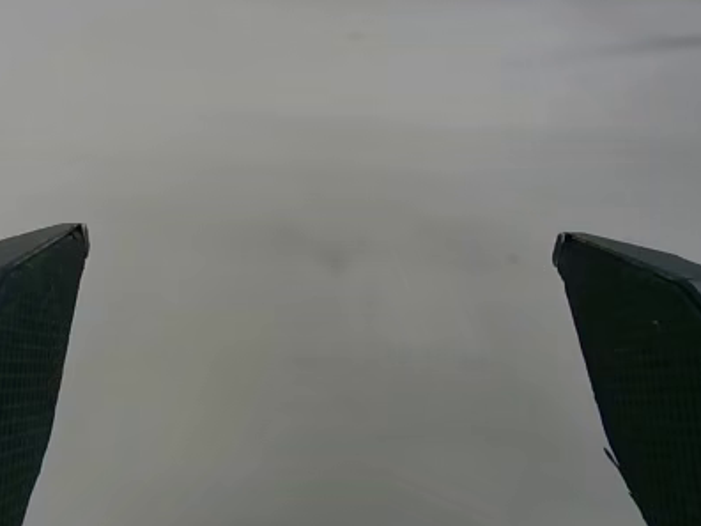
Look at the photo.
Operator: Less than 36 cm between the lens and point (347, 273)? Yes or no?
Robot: yes
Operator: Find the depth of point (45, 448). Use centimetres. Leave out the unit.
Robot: 7.8
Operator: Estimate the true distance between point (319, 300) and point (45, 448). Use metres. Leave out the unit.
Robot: 0.078
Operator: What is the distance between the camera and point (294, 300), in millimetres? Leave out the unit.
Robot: 150
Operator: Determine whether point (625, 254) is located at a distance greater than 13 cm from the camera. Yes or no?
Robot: no
